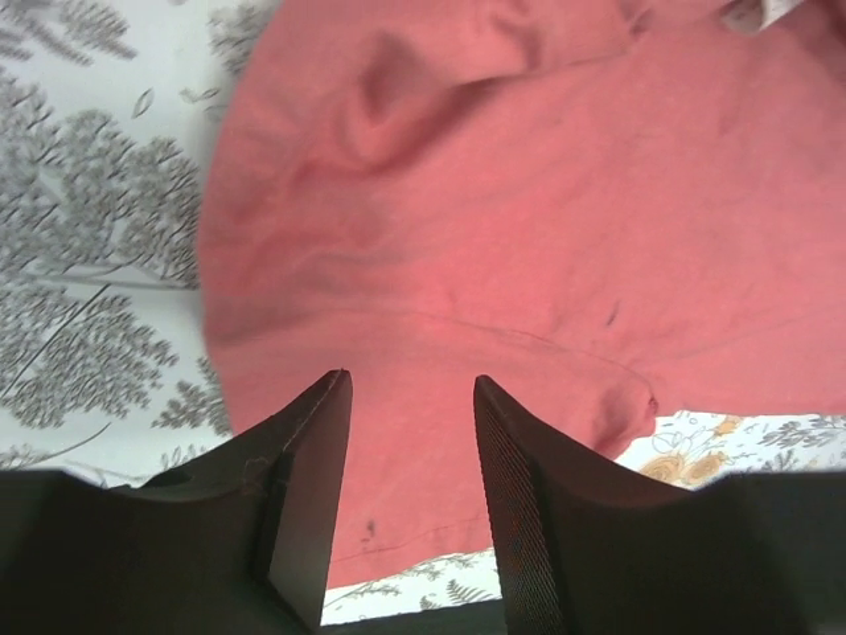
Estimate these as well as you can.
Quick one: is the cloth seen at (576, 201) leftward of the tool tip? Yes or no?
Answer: no
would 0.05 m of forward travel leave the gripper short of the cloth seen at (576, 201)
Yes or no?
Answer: yes
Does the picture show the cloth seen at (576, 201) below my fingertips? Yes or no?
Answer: no
